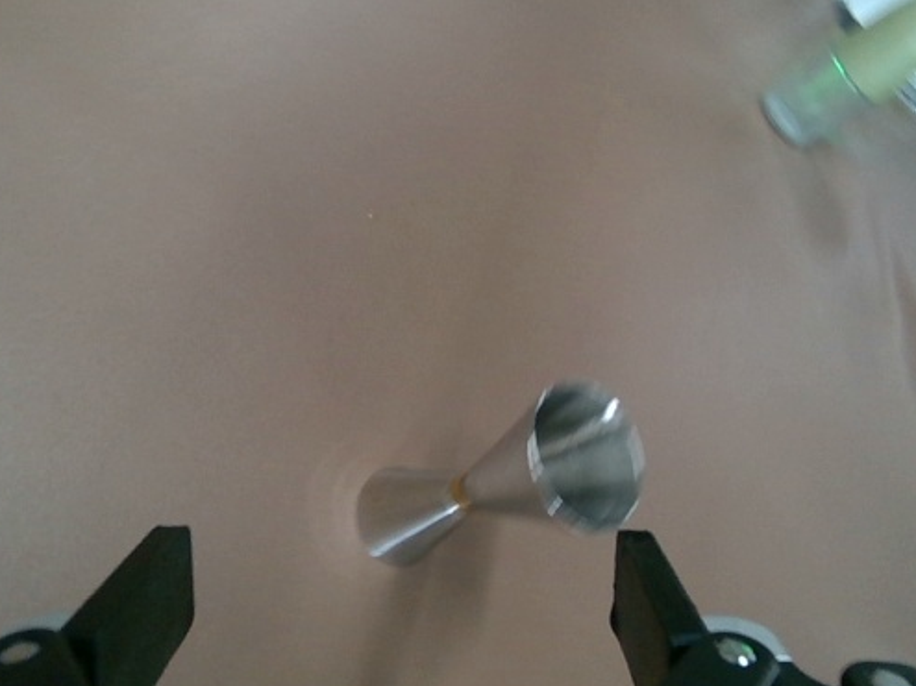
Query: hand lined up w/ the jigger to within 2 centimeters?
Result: No.
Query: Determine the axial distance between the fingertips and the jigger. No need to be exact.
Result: 9 centimeters.
